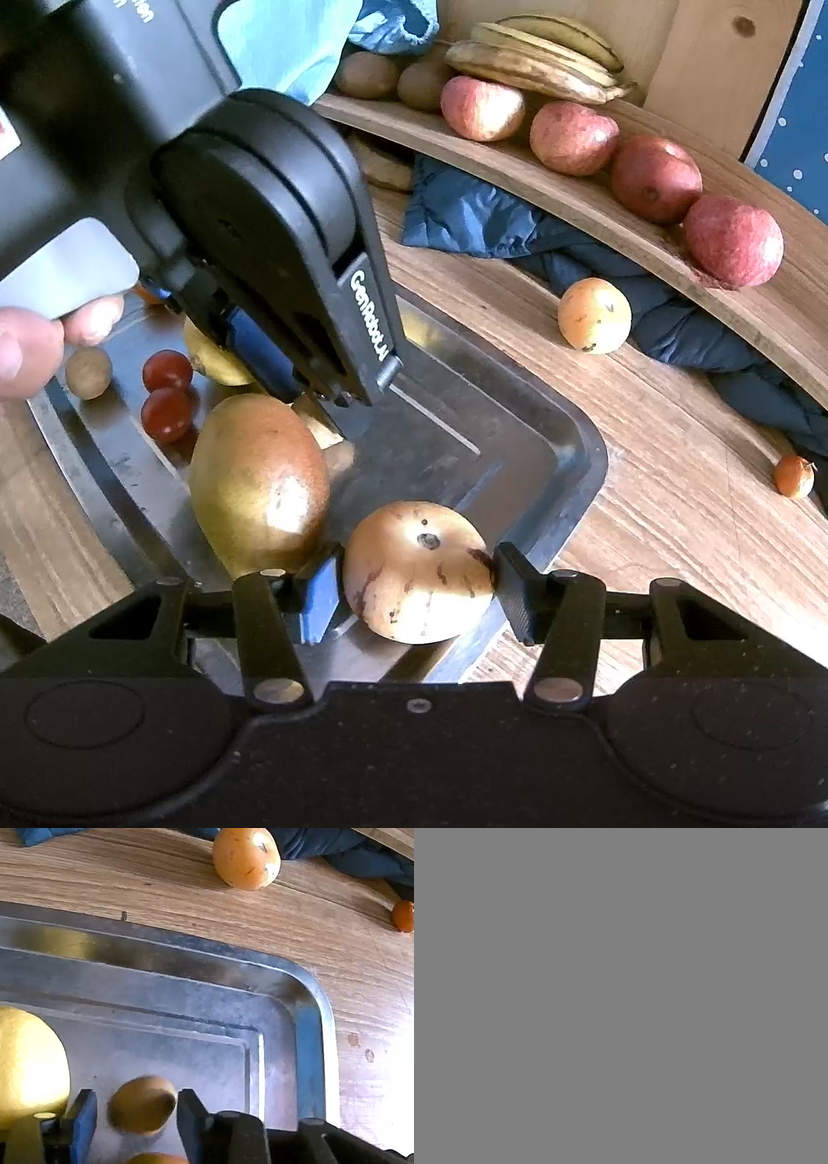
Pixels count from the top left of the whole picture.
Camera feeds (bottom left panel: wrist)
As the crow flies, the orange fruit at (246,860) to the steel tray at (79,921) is 10.8cm.
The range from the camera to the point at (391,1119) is 23.2cm.
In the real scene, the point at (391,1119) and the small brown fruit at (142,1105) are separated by 17.4cm, point to point.
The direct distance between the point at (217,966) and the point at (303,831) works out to 14.0cm.
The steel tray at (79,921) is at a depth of 18.9cm.
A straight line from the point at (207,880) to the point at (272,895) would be 5.0cm long.
